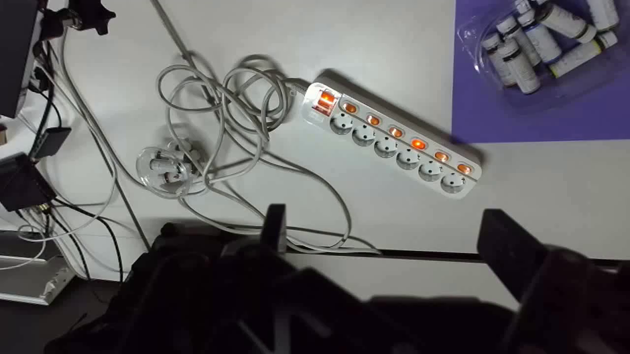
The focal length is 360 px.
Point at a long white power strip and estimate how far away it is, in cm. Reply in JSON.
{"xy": [427, 159], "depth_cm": 59.4}
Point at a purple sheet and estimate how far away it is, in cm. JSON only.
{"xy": [581, 112], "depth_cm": 53.1}
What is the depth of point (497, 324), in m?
0.089
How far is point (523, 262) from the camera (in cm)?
12.8
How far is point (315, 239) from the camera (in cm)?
79.4
